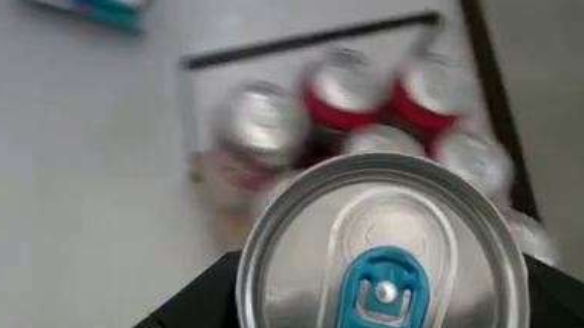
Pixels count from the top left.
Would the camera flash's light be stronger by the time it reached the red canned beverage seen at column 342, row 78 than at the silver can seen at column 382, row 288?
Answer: no
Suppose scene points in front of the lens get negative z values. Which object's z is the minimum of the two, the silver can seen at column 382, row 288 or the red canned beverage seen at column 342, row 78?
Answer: the red canned beverage
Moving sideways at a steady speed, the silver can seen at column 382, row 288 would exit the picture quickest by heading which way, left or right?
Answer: right
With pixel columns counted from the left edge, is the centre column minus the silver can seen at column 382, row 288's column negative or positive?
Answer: negative
